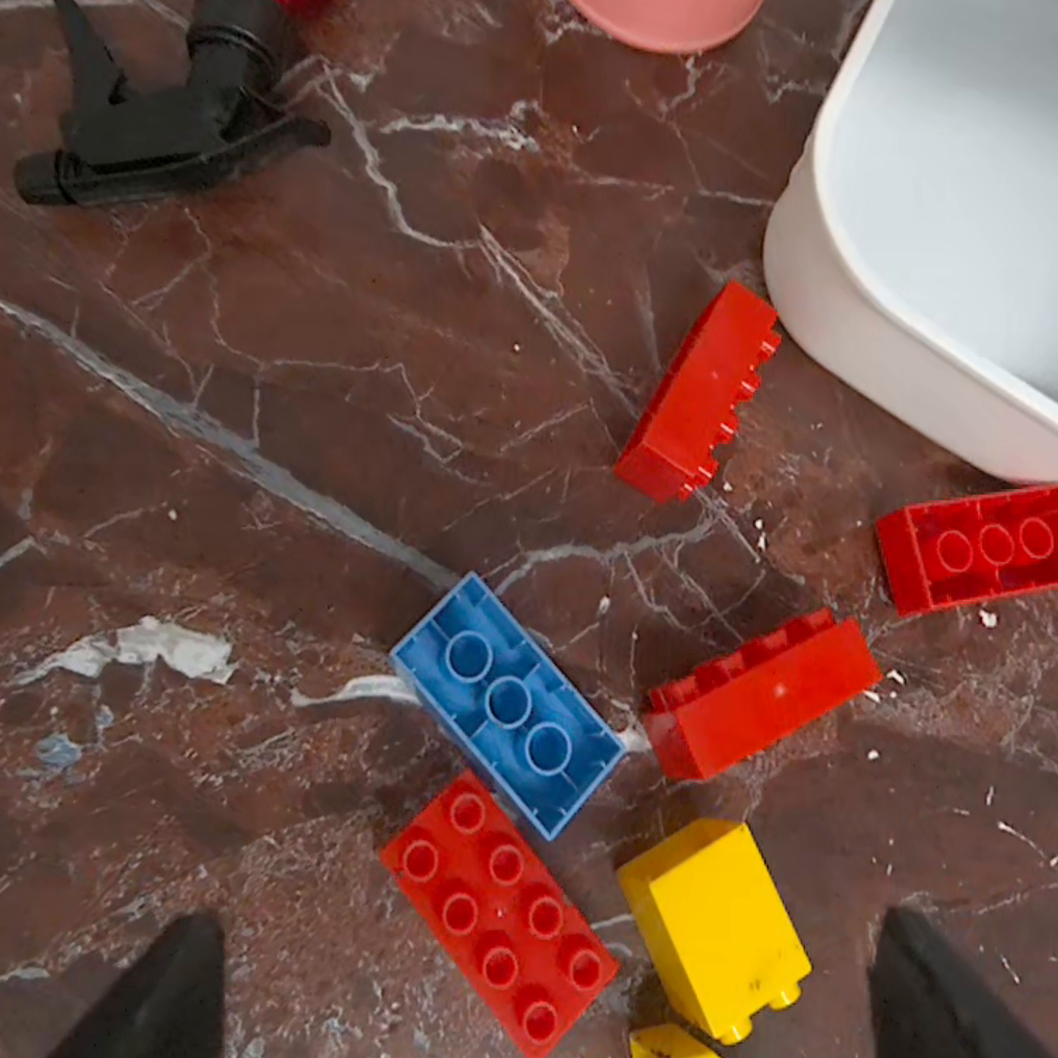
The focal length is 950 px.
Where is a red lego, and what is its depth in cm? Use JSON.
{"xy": [481, 888], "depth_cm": 24.9}
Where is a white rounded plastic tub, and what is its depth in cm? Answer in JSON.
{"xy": [1033, 233], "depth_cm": 37.5}
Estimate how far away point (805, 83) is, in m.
0.374
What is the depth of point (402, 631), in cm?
28.2
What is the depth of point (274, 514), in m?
0.282
